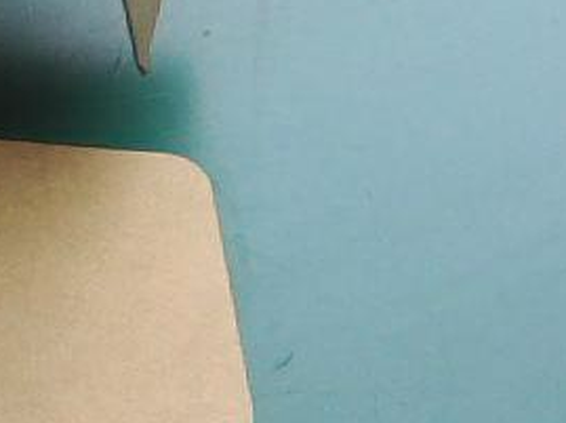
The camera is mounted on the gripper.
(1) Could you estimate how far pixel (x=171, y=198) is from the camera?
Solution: 34.6 centimetres
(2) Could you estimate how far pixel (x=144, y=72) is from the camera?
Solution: 38.6 centimetres
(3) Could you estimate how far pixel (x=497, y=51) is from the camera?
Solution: 40.1 centimetres
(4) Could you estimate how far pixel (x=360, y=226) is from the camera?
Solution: 34.1 centimetres
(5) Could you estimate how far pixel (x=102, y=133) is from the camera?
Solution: 37.0 centimetres
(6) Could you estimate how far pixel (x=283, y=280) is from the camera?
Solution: 32.5 centimetres
